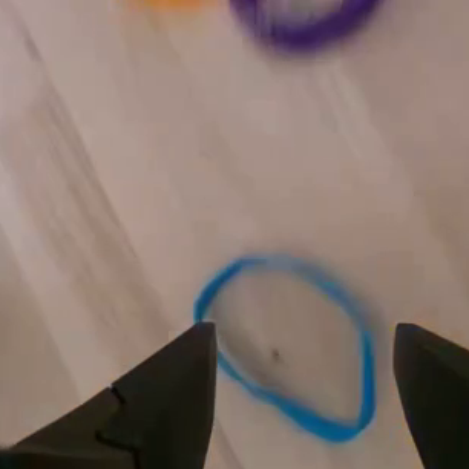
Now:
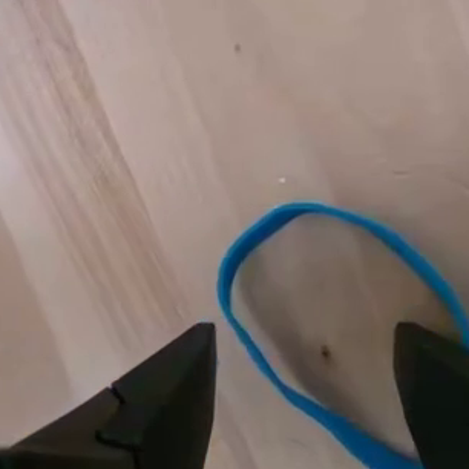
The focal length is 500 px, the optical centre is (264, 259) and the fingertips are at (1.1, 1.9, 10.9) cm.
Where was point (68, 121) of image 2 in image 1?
[78, 206]
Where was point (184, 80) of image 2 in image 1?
[166, 178]
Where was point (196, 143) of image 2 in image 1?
[177, 218]
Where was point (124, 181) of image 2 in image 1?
[122, 246]
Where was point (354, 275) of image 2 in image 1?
[293, 307]
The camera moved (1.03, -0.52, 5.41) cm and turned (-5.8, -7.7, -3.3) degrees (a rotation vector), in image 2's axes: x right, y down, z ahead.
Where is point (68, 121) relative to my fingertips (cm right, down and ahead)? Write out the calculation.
Same point in image 1: (78, 206)
Lens distortion: small
Without the rotation = (78, 206) rotated by (5.8, 7.7, 3.3) degrees = (154, 149)
Parallax in x = 154 - 68 = 86 px
Pixels from centre = 154 - 264 = -110 px
Depth = (focal length × move right - pixels from centre × move ahead) / parallax = (500 × 1.03 - (-110) × 5.41) / 86 = (515 - (-595.1)) / 86 = 1110.1 / 86 = 12.9 cm
Right of the camera = (x - centre x) × depth / focal length = (68 - 264) × 12.9 / 500 = -5.1 cm
Down from the camera = (y - centre y) × depth / focal length = (121 - 259) × 12.9 / 500 = -3.6 cm
From the fingertips = (right, down, depth) - fingertips = (-5.1, -3.6, 12.9) - (1.1, 1.9, 10.9) = (-6.2, -5.5, 2.0) cm
Between the fingers? no
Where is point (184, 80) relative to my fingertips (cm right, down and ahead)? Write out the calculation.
Same point in image 1: (166, 178)
Lens distortion: small
Without the rotation = (166, 178) rotated by (5.8, 7.7, 3.3) degrees = (239, 123)
Parallax in x = 239 - 184 = 55 px
Pixels from centre = 239 - 264 = -25 px
Depth = (focal length × move right - pixels from centre × move ahead) / parallax = (500 × 1.03 - (-25) × 5.41) / 55 = (515 - (-135.25)) / 55 = 650.25 / 55 = 11.8 cm
Right of the camera = (x - centre x) × depth / focal length = (184 - 264) × 11.8 / 500 = -1.9 cm
Down from the camera = (y - centre y) × depth / focal length = (80 - 259) × 11.8 / 500 = -4.2 cm
From the fingertips = (right, down, depth) - fingertips = (-1.9, -4.2, 11.8) - (1.1, 1.9, 10.9) = (-3.0, -6.1, 0.9) cm
Between the fingers? no
